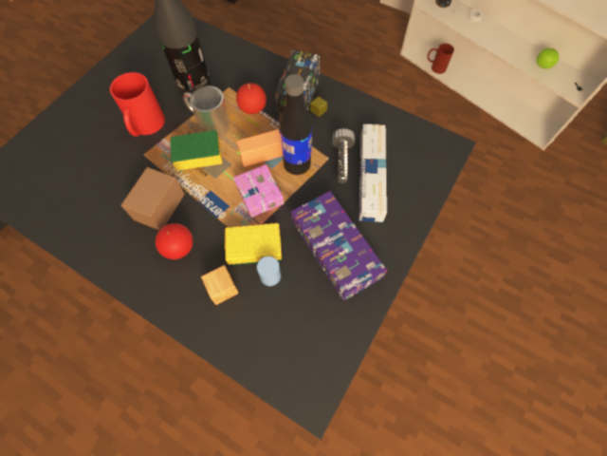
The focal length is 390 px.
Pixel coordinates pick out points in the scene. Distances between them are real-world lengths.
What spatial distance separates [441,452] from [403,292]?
20.35 inches

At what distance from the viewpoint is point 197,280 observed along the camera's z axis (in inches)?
28.97

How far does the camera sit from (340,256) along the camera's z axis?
0.713 metres

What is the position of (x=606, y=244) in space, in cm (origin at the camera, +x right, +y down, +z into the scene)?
(117.2, 6.4, 152.0)

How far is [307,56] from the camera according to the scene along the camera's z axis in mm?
879

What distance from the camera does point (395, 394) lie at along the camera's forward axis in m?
1.296

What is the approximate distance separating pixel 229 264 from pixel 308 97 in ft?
1.346

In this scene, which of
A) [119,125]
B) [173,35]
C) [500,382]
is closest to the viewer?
[173,35]

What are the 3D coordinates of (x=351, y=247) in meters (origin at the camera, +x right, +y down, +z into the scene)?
(0.088, 0.036, 0.720)

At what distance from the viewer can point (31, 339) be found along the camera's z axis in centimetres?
137.8

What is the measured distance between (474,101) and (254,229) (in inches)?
59.51

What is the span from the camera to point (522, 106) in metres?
1.805

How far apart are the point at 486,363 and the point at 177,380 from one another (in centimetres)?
104.4

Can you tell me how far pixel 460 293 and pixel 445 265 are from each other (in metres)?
0.114

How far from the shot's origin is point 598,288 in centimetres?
144.6

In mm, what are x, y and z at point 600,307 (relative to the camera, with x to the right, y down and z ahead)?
(1072, 285, 1416)

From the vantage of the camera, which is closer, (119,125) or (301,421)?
(301,421)

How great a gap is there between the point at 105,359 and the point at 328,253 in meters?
1.044

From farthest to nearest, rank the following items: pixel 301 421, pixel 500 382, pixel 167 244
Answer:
pixel 500 382 → pixel 167 244 → pixel 301 421

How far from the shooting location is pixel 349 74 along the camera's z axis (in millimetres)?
1906

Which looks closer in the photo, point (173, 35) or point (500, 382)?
point (173, 35)

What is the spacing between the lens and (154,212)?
2.391ft

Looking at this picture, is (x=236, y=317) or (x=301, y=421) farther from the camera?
(x=236, y=317)
